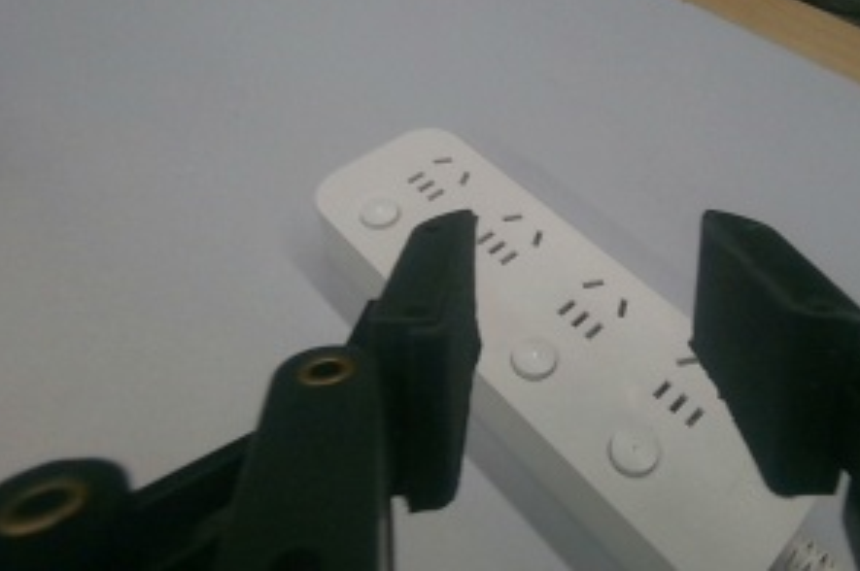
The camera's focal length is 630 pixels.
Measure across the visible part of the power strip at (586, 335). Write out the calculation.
True size ≈ 7.0 cm
Endpoints: (491, 426), (641, 284)
Size in pixels = sqrt((641 - 491)^2 + (426 - 284)^2) = 207 px
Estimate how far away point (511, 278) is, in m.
0.220
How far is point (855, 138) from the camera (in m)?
0.327
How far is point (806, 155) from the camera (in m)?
0.316
